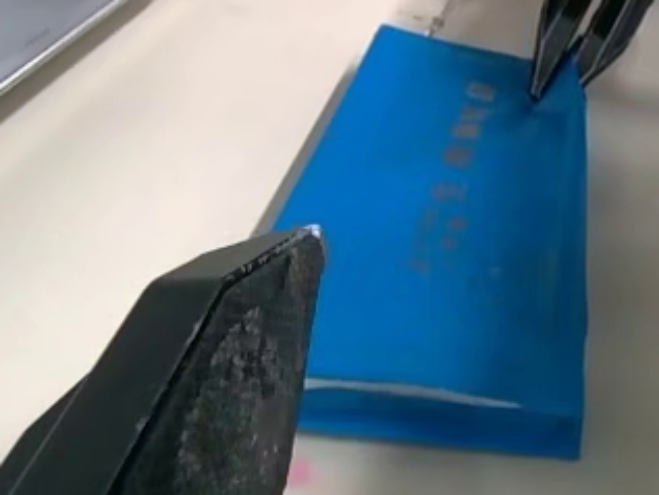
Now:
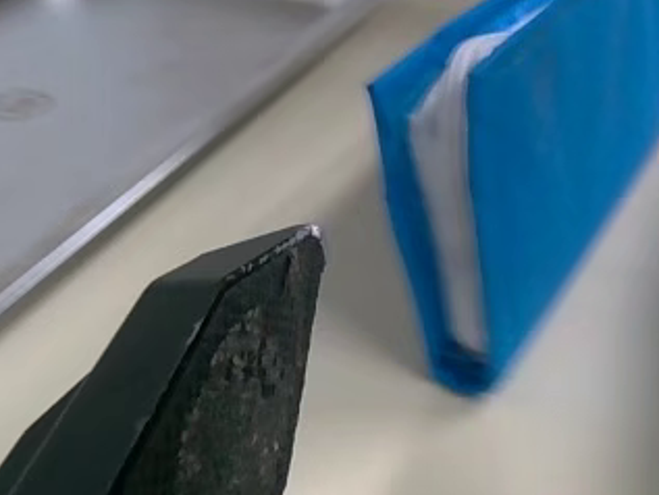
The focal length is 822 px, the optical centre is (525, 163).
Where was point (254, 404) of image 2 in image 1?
on the gripper
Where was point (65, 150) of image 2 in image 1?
out of view
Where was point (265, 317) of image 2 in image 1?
on the gripper
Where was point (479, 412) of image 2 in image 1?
hidden
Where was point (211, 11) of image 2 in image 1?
out of view
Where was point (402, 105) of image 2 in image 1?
moved
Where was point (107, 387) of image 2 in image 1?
on the gripper
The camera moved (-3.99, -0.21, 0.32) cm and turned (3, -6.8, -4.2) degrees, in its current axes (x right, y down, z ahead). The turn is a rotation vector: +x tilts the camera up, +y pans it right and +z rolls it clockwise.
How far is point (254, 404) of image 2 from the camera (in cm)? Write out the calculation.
Same point in image 1: it moves with the camera, so can't triangulate
Depth ≈ 7.8 cm
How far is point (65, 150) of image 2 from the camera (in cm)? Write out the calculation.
Same point in image 1: out of view, so can't triangulate
Depth ≈ 28.4 cm
